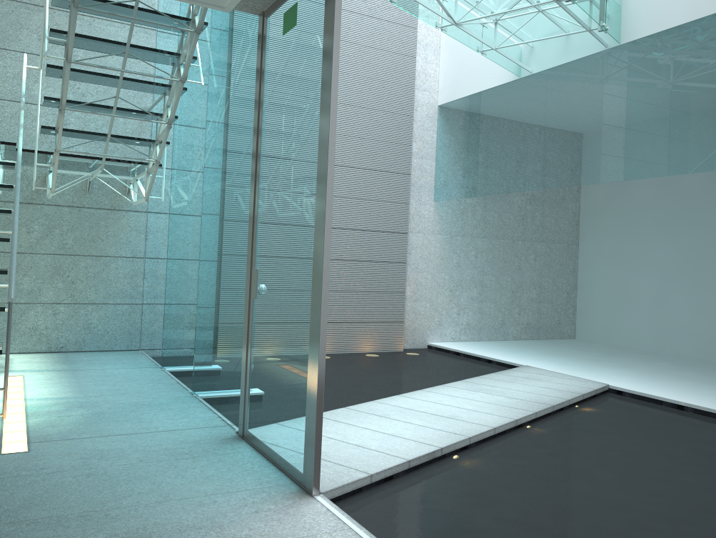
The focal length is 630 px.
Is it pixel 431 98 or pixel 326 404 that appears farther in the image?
pixel 431 98

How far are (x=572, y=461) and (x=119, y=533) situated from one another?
210cm

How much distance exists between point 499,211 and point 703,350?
2614mm

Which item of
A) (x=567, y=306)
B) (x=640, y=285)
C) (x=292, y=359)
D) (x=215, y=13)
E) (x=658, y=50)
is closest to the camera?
(x=292, y=359)

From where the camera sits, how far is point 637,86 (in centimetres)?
475

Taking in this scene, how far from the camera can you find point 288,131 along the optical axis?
268 centimetres

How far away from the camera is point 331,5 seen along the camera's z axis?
2330 millimetres

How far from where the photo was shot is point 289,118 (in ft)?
8.78

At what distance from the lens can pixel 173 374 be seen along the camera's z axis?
4374 mm

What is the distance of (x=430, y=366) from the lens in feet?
19.0

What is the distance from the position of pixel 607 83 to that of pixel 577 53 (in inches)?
18.2

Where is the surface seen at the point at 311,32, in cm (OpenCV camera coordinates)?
(-19, -95, 250)

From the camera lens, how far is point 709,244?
660 centimetres

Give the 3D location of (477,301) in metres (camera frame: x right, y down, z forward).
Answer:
(1.40, 0.38, 7.37)

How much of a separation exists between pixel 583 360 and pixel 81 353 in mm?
4592

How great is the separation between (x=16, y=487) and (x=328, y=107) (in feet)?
5.79

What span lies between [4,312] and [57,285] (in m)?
0.43

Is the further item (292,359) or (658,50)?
(658,50)

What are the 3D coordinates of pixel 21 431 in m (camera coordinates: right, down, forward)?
(-1.57, 0.75, 2.98)

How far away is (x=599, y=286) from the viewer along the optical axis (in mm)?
7827

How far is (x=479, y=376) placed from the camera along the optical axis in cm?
503

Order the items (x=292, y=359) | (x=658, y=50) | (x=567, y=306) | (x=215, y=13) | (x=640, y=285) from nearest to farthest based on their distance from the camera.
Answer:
(x=292, y=359)
(x=215, y=13)
(x=658, y=50)
(x=640, y=285)
(x=567, y=306)

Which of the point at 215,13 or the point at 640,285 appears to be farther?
the point at 640,285
